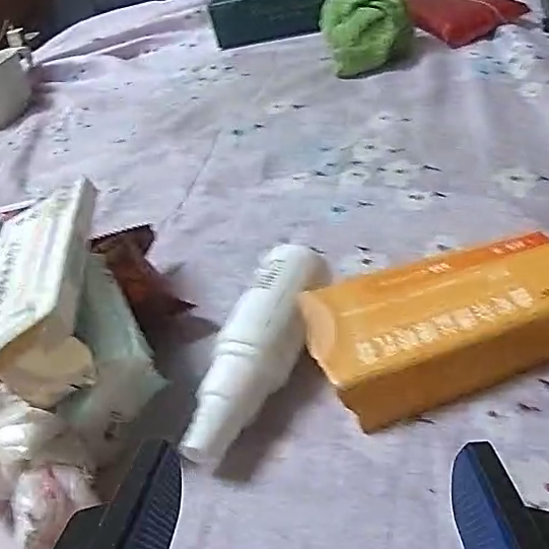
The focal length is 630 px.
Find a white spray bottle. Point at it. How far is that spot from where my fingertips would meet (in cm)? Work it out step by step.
Where the fingertips would meet: at (318, 465), depth ≈ 12.9 cm
White spray bottle: at (256, 348), depth ≈ 22.3 cm
Forward = object depth - fingertip depth = 22.3 - 12.9 = 9.4 cm
Right of the fingertips ≈ -2.2 cm
Down from the fingertips ≈ -1.7 cm
Straight-line distance = √(forward² + right² + down²) = √(9.4² + (-2.2)² + (-1.7)²) = 9.8 cm
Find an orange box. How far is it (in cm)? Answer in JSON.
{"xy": [454, 328], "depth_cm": 21.2}
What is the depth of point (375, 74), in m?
0.452
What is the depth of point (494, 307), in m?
0.215
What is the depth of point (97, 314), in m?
0.223
